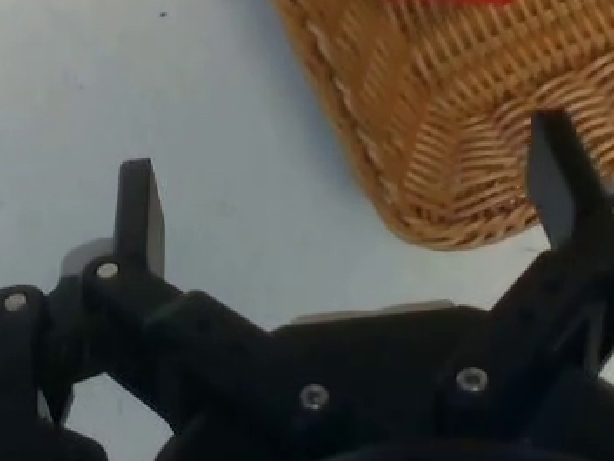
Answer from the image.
### Could you estimate how far pixel x=475, y=221 is from the camera?
roughly 436 millimeters

### I'd like the distance from the camera to pixel x=270, y=192.
roughly 492 millimeters

### What's the depth of pixel x=437, y=267 in this frame?
roughly 528 millimeters

